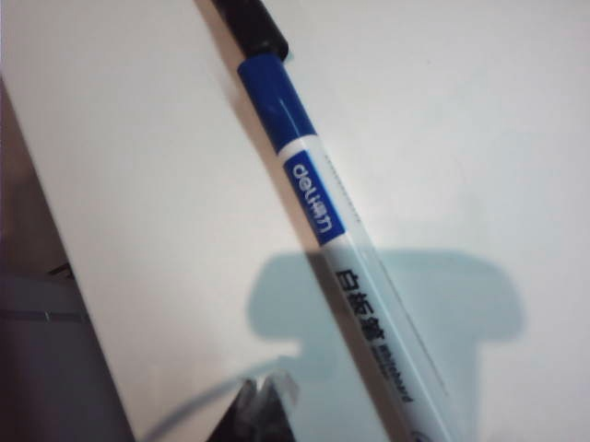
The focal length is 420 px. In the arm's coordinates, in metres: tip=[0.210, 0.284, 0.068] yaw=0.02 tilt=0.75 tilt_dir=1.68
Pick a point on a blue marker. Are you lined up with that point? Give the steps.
Blue marker: pixel (318, 211)
Spot straight below the gripper: (282, 361)
Gap right in the picture ~ 0.012 m
Gap up in the picture ~ 0.045 m
Picture right, in the arm's axes = (cos(yaw), sin(yaw)) = (cos(0.02), sin(0.02)) = (1.000, 0.020)
Picture up, in the arm's axes = (-sin(yaw), cos(yaw)) = (-0.020, 1.000)
Move = gap right * picture right + gap up * picture up = 0.012 * (1.000, 0.020) + 0.045 * (-0.020, 1.000) = (0.011, 0.045) m
Target = tip + move = (0.210, 0.284) + (0.011, 0.045) = (0.221, 0.329) m
Distance to move = sqrt(0.011**2 + 0.045**2) = 0.046 m
Lined up (within 0.02 m)? 0.046 >= 0.02, so no
